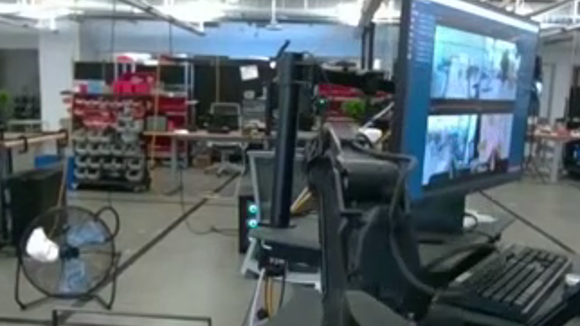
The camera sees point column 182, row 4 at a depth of 4.50 m.
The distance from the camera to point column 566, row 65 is 4.29 m.
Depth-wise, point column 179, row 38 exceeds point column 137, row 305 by 2.05 m.
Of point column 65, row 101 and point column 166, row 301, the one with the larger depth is point column 65, row 101.
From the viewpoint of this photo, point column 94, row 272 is 2.81 m away.
